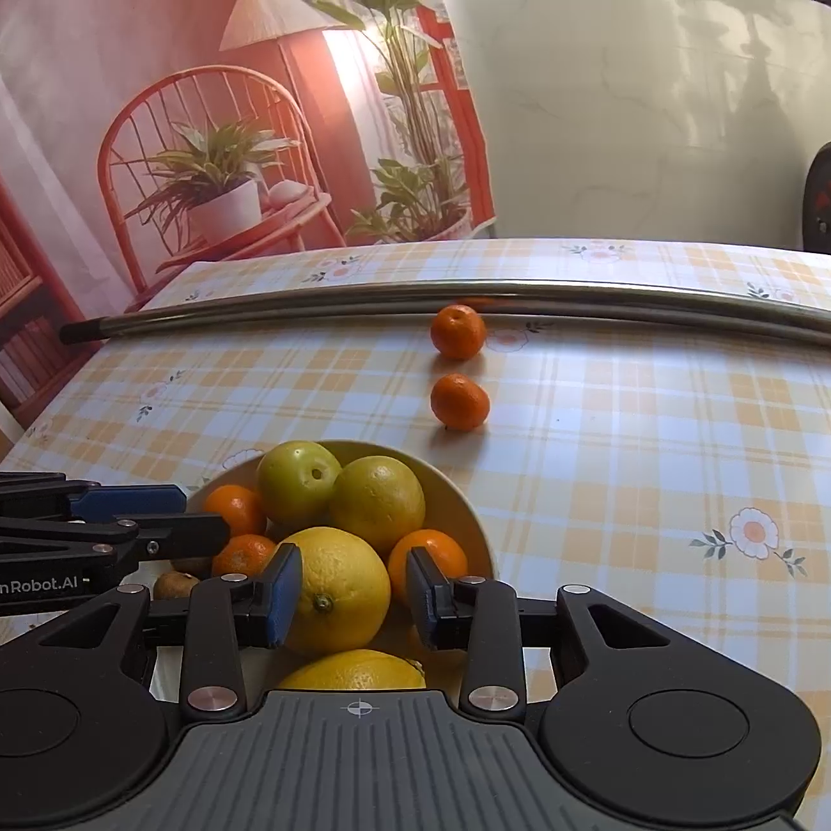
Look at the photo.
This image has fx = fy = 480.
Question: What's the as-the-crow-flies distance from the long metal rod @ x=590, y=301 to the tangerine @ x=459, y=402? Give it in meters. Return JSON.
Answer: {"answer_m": 0.141}

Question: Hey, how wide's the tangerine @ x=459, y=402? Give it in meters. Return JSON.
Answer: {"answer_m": 0.036}

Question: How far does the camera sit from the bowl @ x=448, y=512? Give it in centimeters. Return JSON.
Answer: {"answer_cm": 21.9}

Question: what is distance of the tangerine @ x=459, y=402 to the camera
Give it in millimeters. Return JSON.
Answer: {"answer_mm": 267}

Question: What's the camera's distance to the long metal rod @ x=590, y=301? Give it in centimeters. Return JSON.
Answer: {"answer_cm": 30.3}

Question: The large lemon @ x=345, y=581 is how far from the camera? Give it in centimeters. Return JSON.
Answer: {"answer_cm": 16.4}

